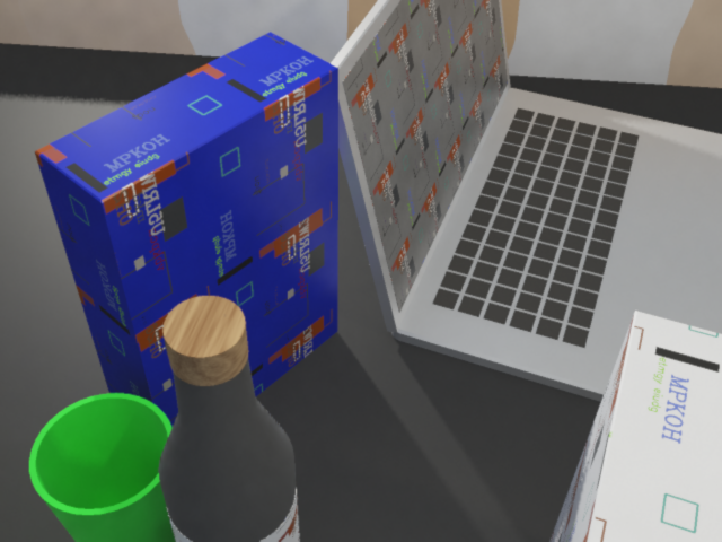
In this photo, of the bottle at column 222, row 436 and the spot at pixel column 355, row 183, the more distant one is the spot at pixel column 355, row 183.
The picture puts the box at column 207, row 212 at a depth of 44.3 centimetres.
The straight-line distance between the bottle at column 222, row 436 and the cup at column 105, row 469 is 17.9 centimetres.
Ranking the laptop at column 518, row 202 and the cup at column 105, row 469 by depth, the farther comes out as the laptop.
